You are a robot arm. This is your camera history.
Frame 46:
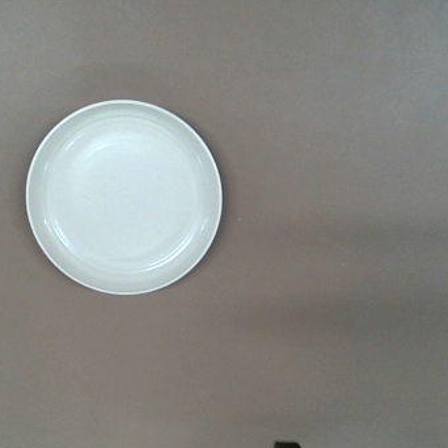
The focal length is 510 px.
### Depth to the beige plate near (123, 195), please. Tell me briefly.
535mm from the camera.

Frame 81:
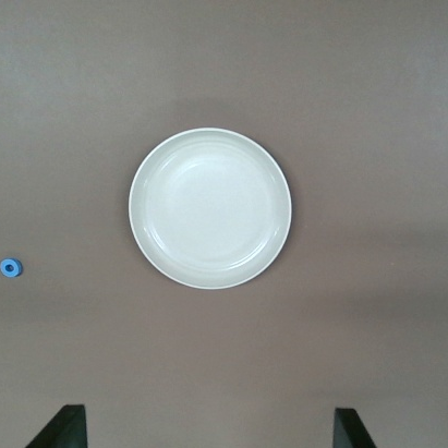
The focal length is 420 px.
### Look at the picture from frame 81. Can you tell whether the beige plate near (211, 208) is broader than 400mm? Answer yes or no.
no

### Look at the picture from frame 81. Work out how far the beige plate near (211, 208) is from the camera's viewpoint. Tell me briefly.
It's 537mm away.

